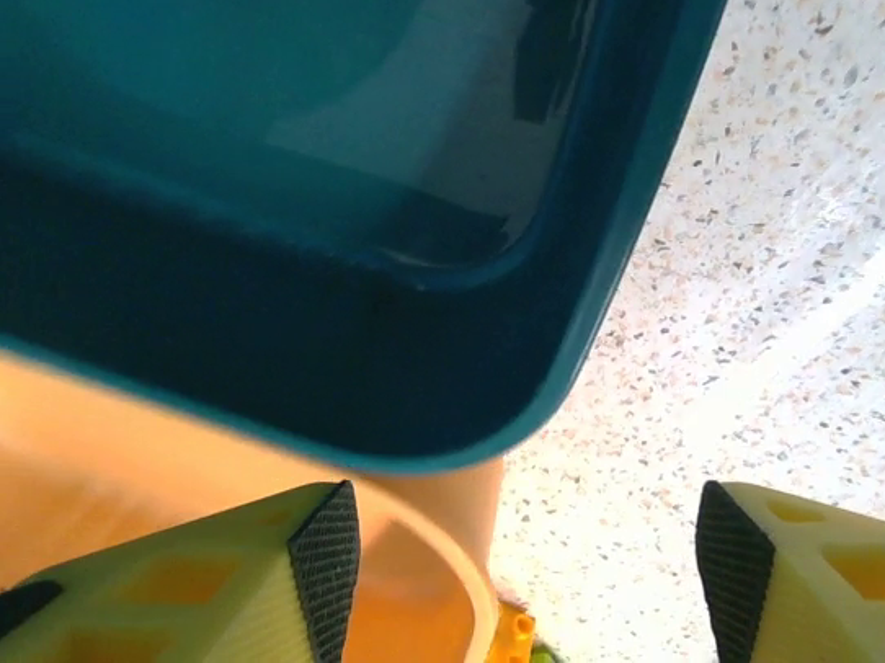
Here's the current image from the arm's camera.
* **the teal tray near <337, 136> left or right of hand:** left
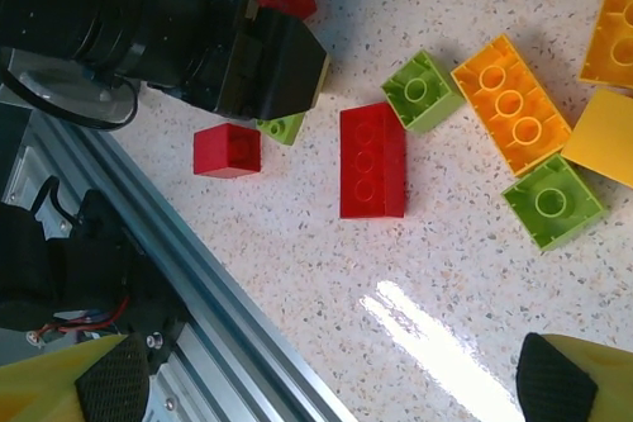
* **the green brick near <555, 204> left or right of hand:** right
